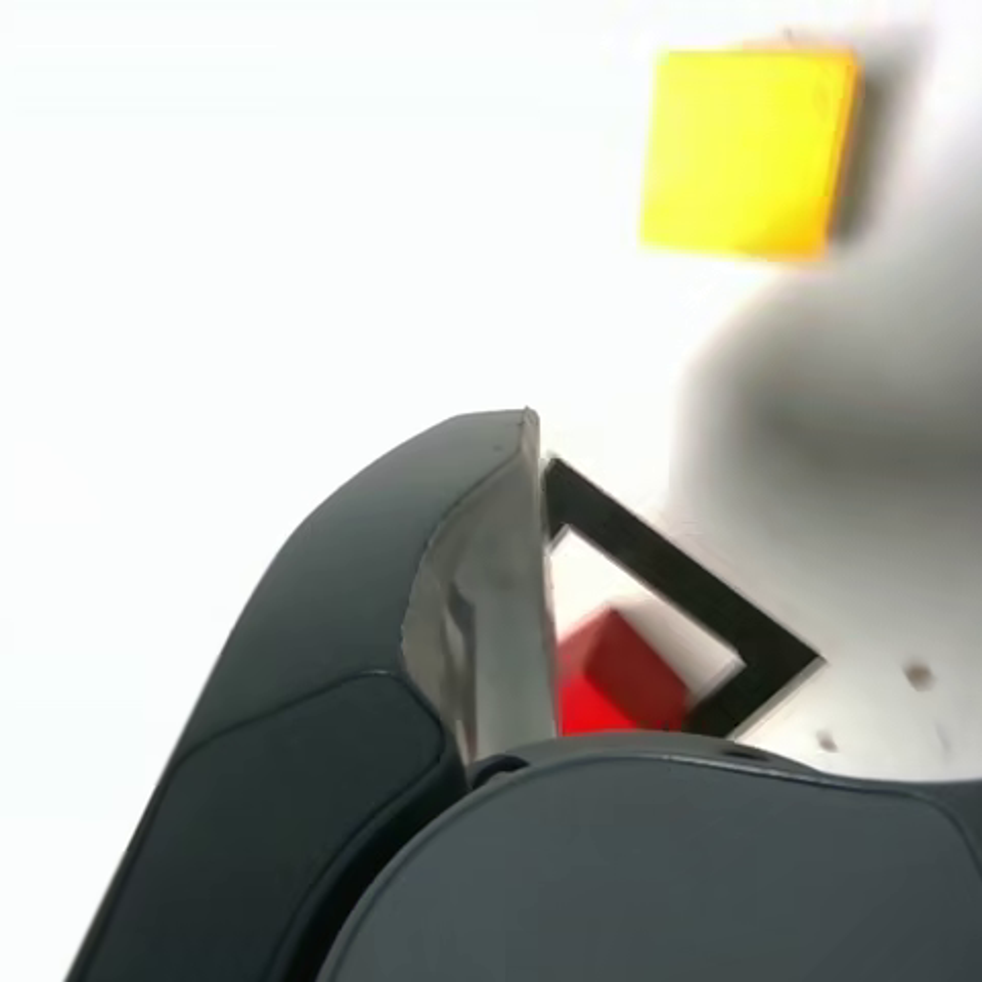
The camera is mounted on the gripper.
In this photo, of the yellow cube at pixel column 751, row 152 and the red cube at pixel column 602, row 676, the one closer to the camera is the yellow cube.
